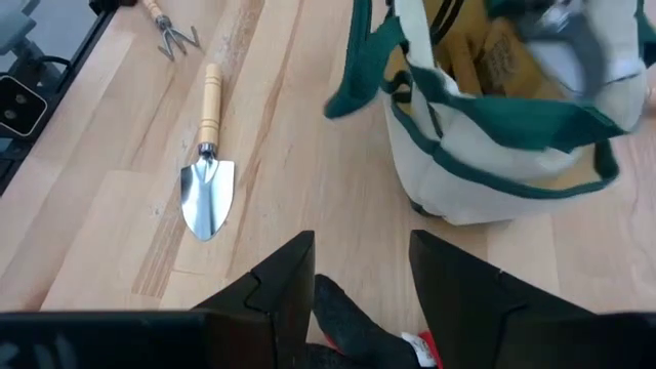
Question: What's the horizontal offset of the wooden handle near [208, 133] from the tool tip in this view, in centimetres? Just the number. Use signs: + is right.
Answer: -11.8

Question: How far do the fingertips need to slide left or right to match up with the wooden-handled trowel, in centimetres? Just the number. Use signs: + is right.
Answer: -11.5

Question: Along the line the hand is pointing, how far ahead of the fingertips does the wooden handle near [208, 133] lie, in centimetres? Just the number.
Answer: 19.4

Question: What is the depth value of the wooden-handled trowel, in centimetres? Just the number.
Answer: 28.5

